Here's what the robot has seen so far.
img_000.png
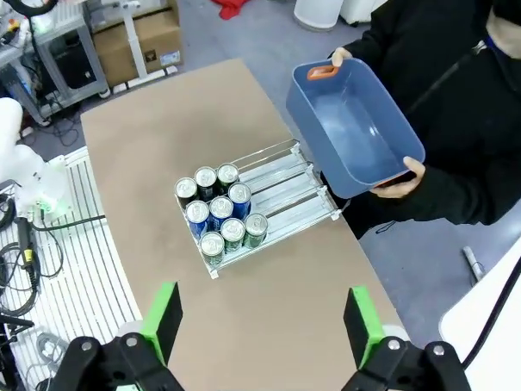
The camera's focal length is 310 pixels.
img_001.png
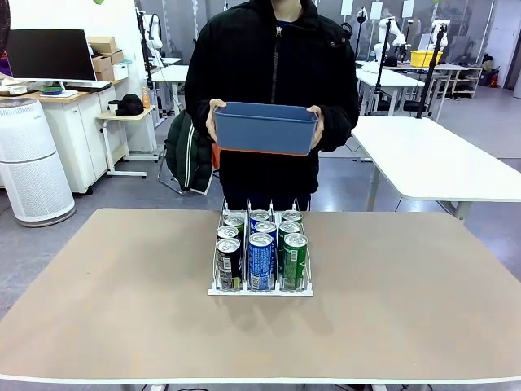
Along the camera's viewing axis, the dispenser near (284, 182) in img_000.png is eighty-six centimetres out.
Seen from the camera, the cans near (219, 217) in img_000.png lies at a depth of sixty-six centimetres.
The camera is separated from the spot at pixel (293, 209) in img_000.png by eighty-three centimetres.
